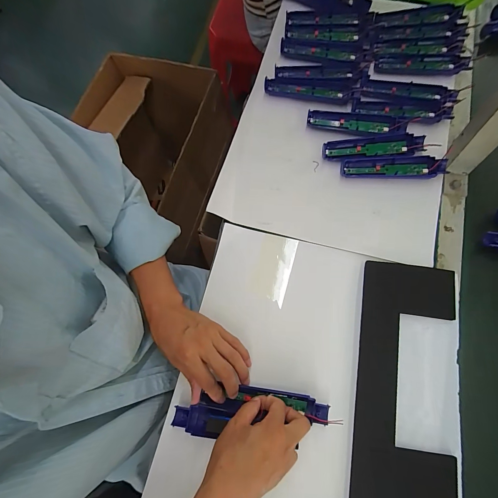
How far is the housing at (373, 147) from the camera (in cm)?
46.3
